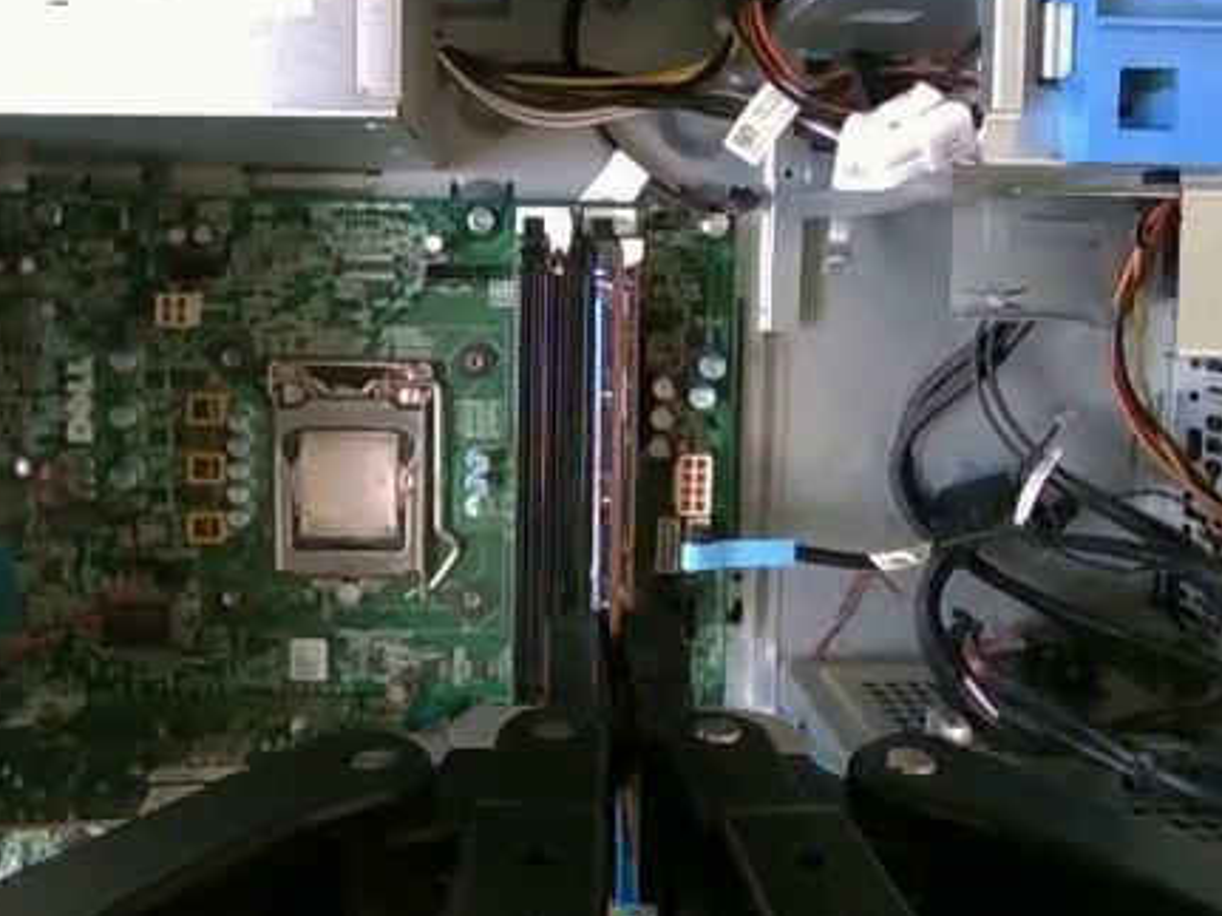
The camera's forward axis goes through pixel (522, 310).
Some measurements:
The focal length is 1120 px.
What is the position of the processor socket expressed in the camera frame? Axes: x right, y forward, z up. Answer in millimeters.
[-51, 343, -35]
